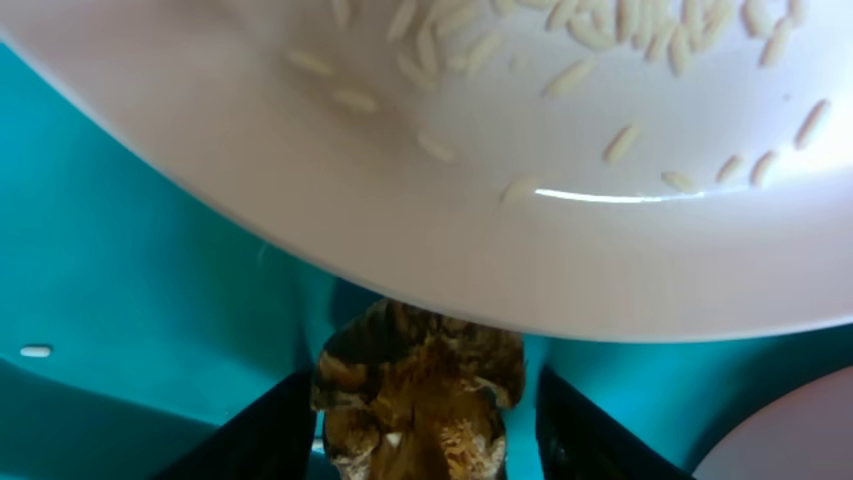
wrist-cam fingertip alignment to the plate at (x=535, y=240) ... 2 cm right and 4 cm up
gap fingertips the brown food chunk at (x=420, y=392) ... 2 cm
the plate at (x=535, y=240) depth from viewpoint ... 7 cm
